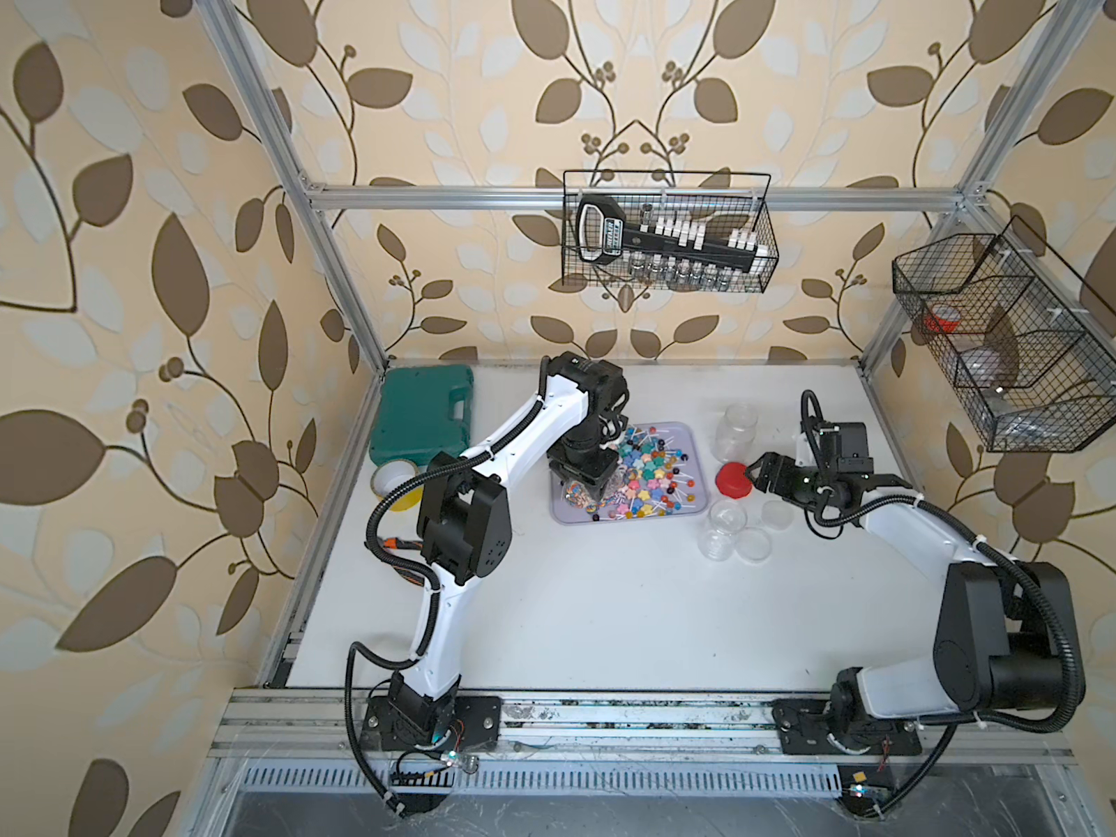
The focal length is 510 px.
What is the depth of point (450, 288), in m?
1.107
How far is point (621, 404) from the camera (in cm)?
78.4
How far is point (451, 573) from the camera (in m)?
0.580
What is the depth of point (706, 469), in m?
1.037
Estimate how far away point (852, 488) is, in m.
0.660
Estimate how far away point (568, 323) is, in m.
1.180
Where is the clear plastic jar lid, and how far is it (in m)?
(752, 543), 0.950 m
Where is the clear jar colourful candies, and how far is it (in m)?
(727, 517), 0.861 m
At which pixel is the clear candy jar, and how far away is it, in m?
(735, 432), 0.975 m
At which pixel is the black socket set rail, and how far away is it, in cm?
(603, 229), 86.7 cm
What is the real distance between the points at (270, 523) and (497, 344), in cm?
59.5
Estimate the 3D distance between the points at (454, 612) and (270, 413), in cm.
52.7
